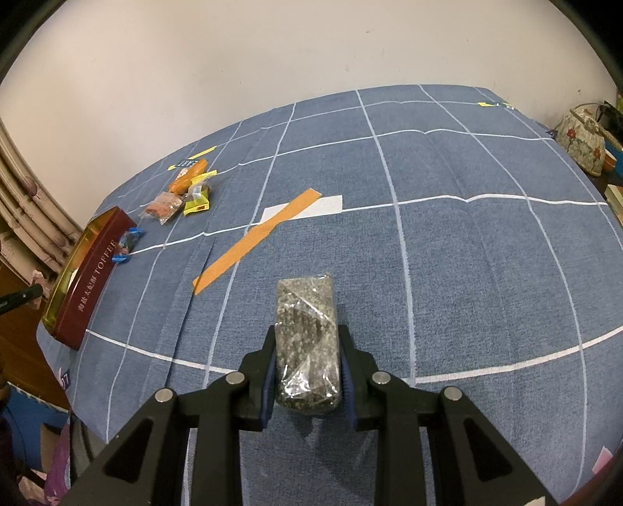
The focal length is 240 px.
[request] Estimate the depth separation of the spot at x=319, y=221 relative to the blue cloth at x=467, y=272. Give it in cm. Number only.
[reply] 6.2
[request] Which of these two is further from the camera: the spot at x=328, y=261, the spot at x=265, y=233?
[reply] spot at x=265, y=233
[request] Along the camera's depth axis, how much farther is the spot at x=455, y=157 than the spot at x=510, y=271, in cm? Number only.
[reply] 7.1
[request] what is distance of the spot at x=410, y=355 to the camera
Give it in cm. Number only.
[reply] 11.1
